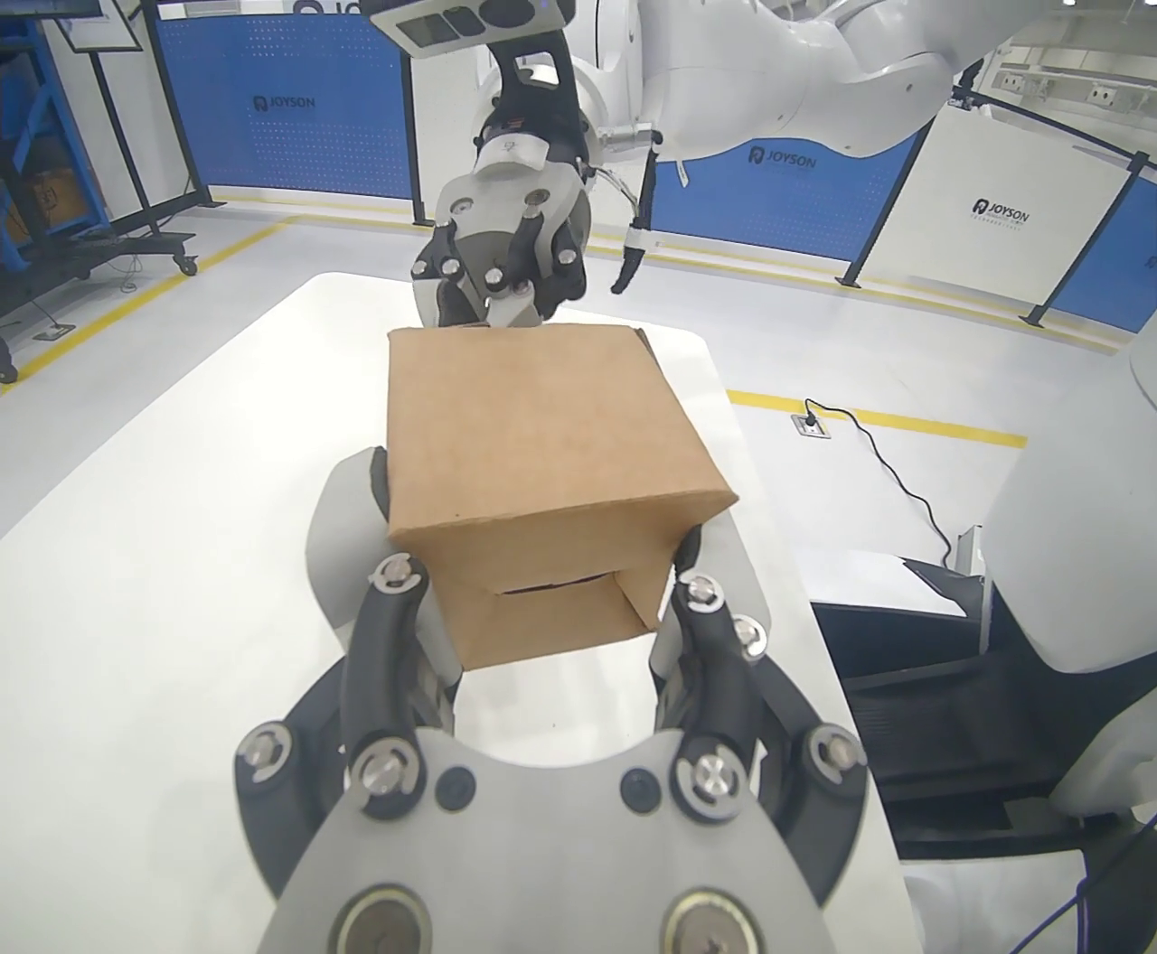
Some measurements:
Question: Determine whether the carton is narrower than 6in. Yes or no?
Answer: Yes.

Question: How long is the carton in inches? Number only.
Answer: 4.3

